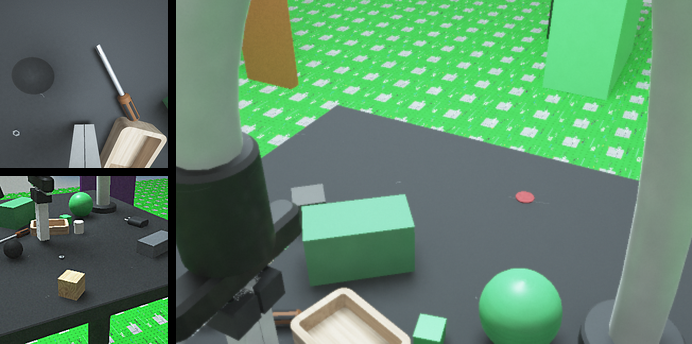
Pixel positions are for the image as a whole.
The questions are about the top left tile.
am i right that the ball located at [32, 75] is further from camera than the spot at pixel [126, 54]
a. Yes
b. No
b
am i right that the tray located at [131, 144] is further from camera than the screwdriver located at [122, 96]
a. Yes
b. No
a
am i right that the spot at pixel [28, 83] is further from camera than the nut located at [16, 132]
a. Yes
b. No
b
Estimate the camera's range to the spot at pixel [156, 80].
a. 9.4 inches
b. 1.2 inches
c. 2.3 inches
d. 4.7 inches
d
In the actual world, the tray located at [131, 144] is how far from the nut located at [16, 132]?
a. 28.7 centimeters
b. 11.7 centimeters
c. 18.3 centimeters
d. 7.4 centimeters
c
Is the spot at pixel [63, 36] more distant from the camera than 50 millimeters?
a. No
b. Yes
b
